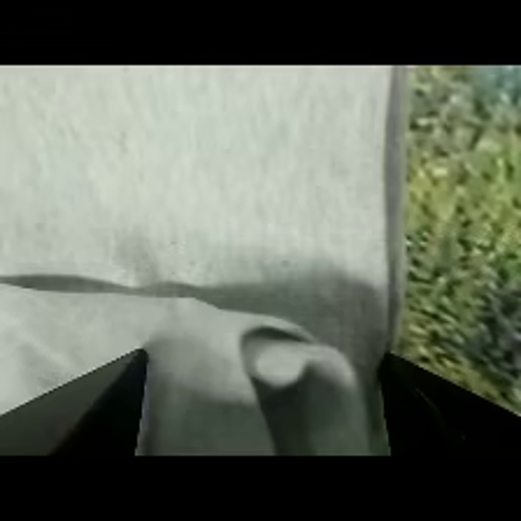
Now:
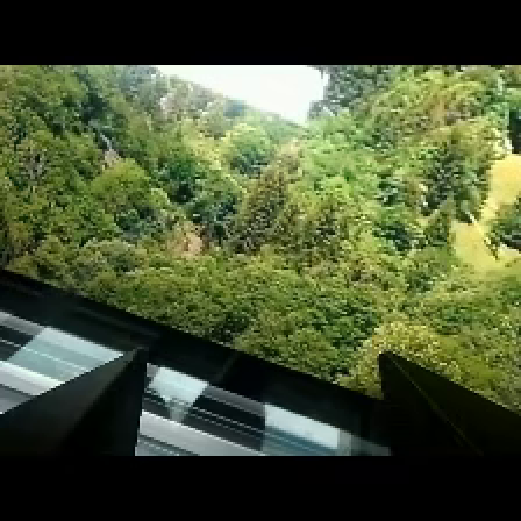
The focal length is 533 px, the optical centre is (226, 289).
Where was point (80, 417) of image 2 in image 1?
on the gripper
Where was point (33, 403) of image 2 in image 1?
on the gripper
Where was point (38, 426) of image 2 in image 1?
on the gripper
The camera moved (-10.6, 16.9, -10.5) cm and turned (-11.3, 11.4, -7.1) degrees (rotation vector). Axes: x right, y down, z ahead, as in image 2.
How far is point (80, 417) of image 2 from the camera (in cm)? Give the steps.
Same point in image 1: it moves with the camera, so can't triangulate
Depth by eye ≈ 10.9 cm
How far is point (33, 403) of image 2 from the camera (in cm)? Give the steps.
Same point in image 1: it moves with the camera, so can't triangulate
Depth by eye ≈ 11.4 cm
